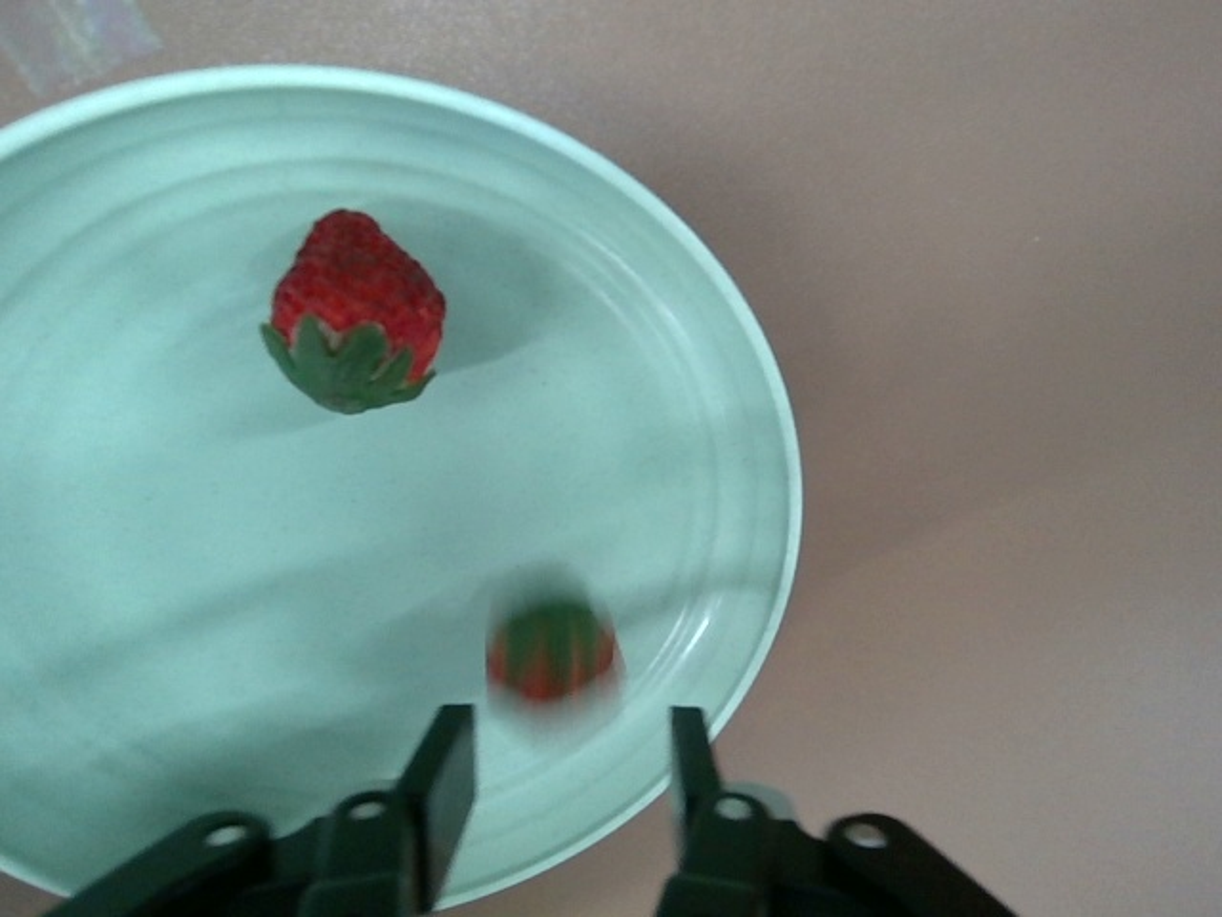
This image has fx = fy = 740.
- Would the blurred strawberry make it through a 2 centimetres-wide passage?
- No.
